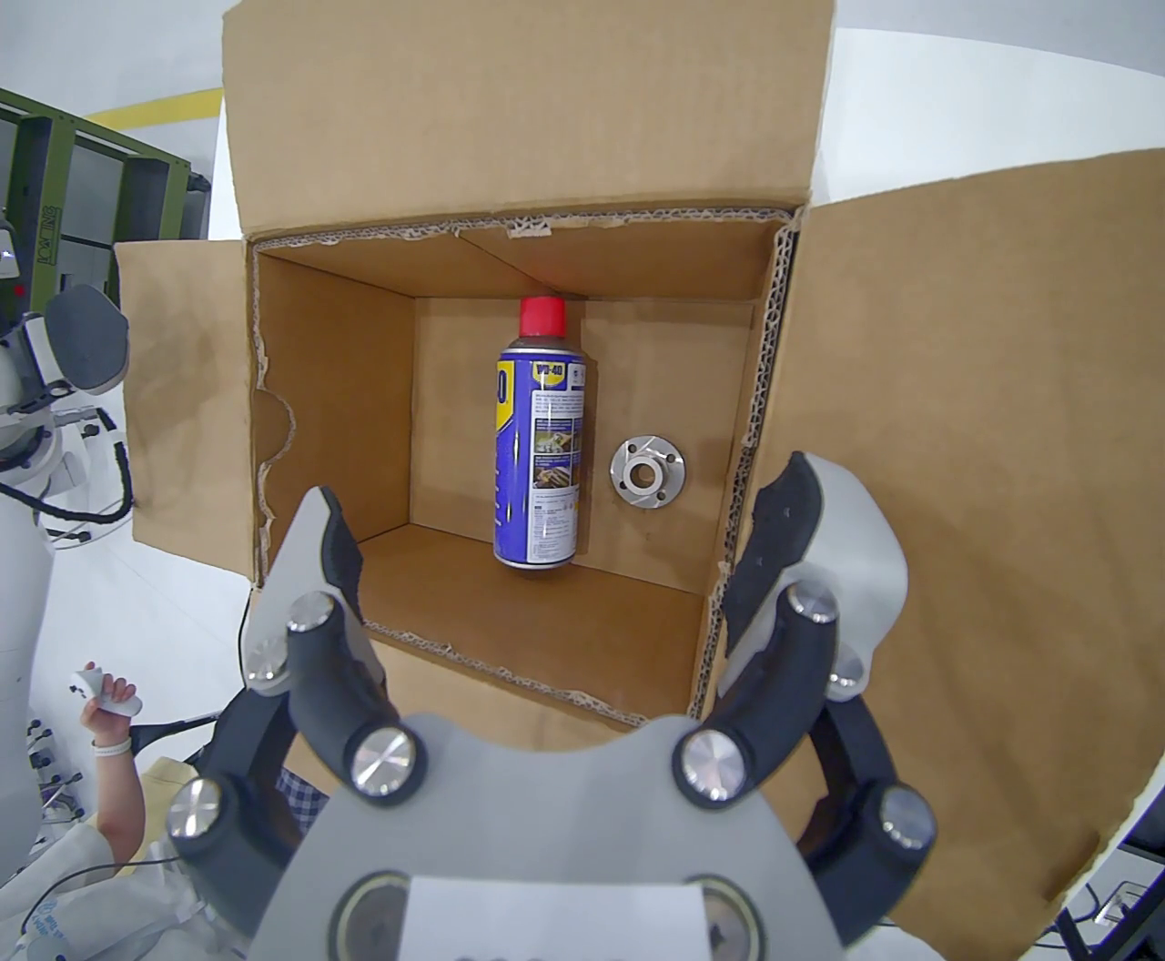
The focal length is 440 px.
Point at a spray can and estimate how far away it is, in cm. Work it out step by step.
Location: (541, 453)
Edge pixels: (537, 570), (543, 298)
Size in the image = sqrt((543 - 537)^2 + (570 - 298)^2) = 272 px
Real size ≈ 19.4 cm
Distance from the camera = focal length * real size / size in the image = 440 * 19.4 / 272 = 31.4 cm
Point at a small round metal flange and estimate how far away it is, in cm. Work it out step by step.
Location: (647, 473)
Edge pixels: (609, 472), (686, 472)
Size in the image = 686 - 609 = 77 px
Real size ≈ 5.9 cm
Distance from the camera = focal length * real size / size in the image = 440 * 5.9 / 77 = 33.7 cm
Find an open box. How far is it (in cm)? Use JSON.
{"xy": [329, 440], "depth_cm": 33.4}
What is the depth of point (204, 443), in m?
0.290
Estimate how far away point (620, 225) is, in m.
0.177
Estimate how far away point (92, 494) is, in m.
1.891
